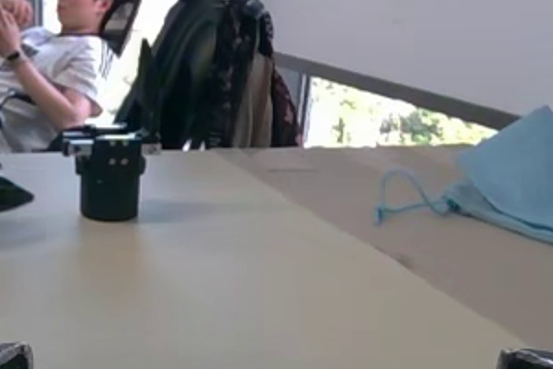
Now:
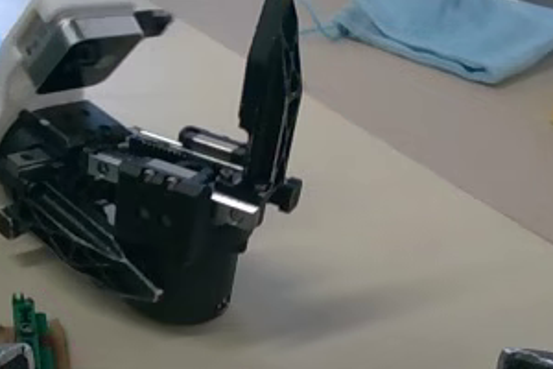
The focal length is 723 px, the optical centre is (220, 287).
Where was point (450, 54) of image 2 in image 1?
out of view
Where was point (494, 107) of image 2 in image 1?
out of view
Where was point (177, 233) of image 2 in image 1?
moved
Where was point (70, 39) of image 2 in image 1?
moved
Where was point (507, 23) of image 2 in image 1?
out of view
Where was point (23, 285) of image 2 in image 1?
out of view
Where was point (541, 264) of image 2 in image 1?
out of view
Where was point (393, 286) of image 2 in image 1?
out of view
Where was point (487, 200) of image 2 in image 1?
out of view
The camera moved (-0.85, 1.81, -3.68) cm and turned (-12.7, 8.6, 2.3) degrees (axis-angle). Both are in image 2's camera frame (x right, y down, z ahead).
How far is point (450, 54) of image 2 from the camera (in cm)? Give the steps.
In image 1: out of view, so can't triangulate
Depth by eye ≈ 61.4 cm
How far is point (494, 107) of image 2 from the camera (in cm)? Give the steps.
In image 1: out of view, so can't triangulate
Depth by eye ≈ 55.8 cm
